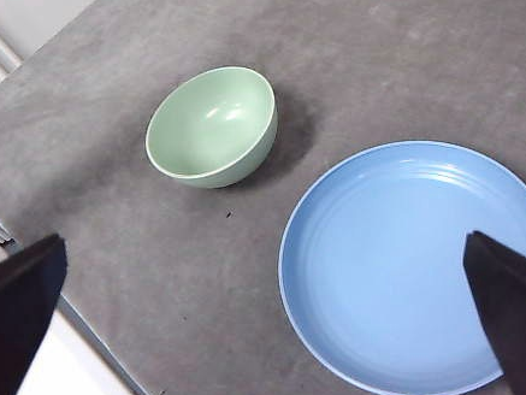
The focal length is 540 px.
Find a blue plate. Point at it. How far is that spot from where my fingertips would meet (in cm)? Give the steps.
Where the fingertips would meet: pixel (269, 250), depth: about 12.3 cm
Blue plate: pixel (377, 296), depth: about 40.7 cm
Ahead = object depth - fingertip depth = 40.7 - 12.3 = 28.4 cm
Right of the fingertips: about 8.3 cm
Down from the fingertips: about 10.3 cm
Straight-line distance = sqrt(ahead^2 + right^2 + down^2) = sqrt(28.4^2 + 8.3^2 + 10.3^2) = 31.3 cm
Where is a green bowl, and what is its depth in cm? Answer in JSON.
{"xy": [211, 133], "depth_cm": 58.3}
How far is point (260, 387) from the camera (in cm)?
40.0
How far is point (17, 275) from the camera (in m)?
0.102
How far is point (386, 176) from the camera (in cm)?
46.1
